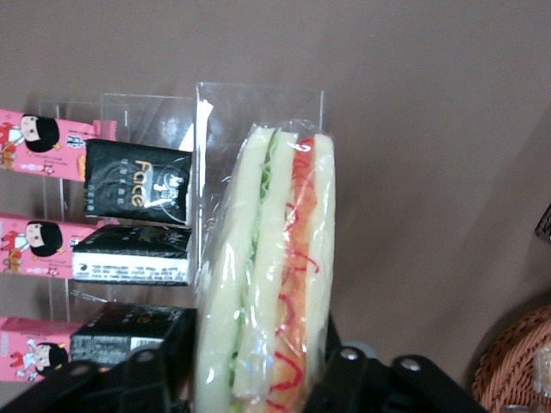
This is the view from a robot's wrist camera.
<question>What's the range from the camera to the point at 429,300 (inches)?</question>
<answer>15.1</answer>
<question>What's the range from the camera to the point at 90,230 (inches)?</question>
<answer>11.2</answer>
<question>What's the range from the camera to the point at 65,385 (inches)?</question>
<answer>3.6</answer>
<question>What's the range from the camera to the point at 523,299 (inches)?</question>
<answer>15.3</answer>
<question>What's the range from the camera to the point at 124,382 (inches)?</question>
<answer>3.7</answer>
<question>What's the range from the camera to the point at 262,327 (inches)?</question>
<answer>4.7</answer>
